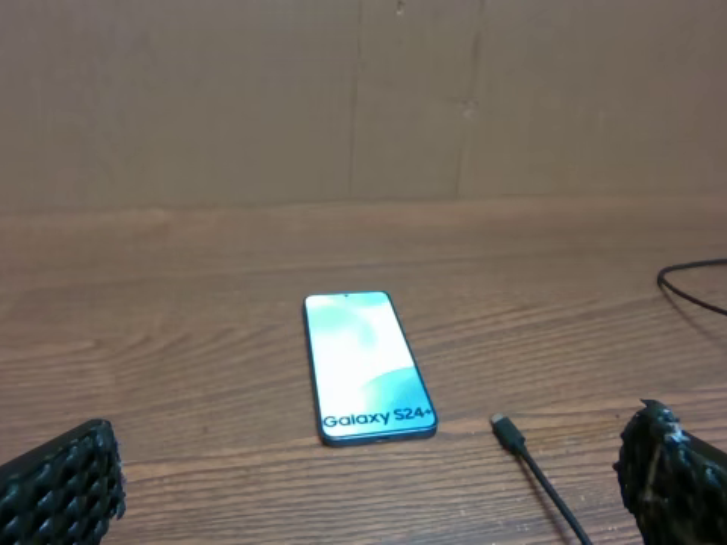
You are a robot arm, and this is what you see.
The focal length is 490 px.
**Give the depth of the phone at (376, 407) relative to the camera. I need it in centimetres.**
About 31.6 centimetres

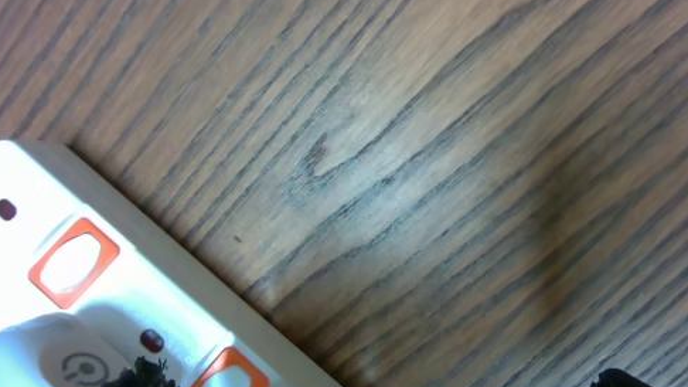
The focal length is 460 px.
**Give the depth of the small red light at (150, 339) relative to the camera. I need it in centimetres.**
About 11.8 centimetres

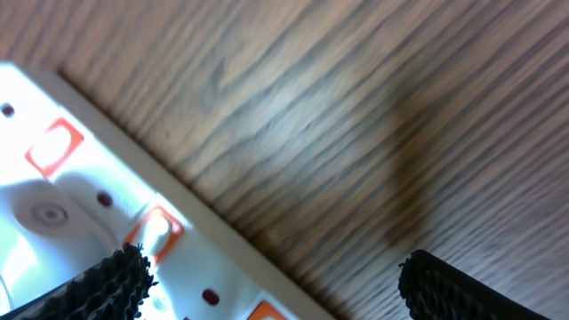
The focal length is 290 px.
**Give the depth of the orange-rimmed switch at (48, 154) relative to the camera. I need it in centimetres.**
About 11.2 centimetres

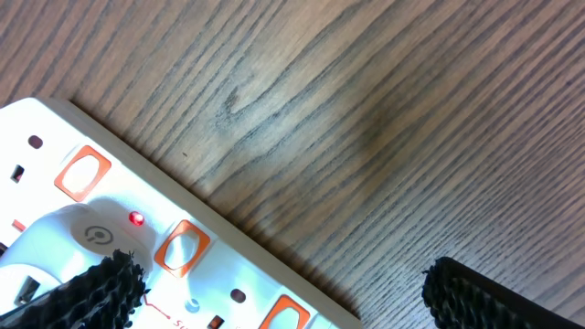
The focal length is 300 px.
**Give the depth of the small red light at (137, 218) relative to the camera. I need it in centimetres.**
About 12.5 centimetres

